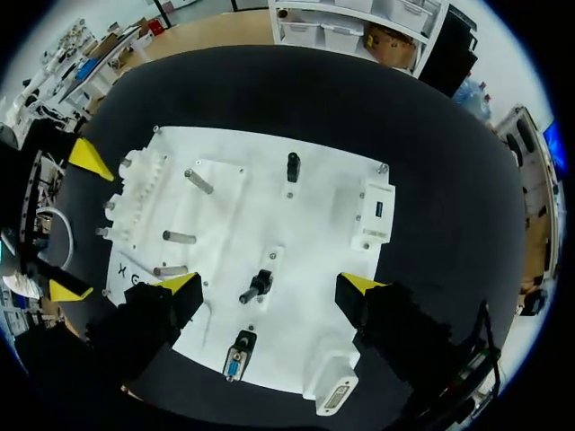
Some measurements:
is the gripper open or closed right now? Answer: it's open
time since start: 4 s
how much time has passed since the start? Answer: 4 seconds have passed since the start.
The short black plug near [257, 285] — depth (centimeters)? Round it. Answer: 13 centimetres.
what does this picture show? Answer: it's a wide-angle view of a white board fitted with connectors and pegs on a black table, with yellow-tipped gripper fingers in the foreground.
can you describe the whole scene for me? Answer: a white board with several connectors, sockets and metal pegs mounted on it sits on a round-edged black table. black gripper parts with yellow tips reach in from the left and the bottom. behind the table there's a shelf with bins and a cluttered workspace.
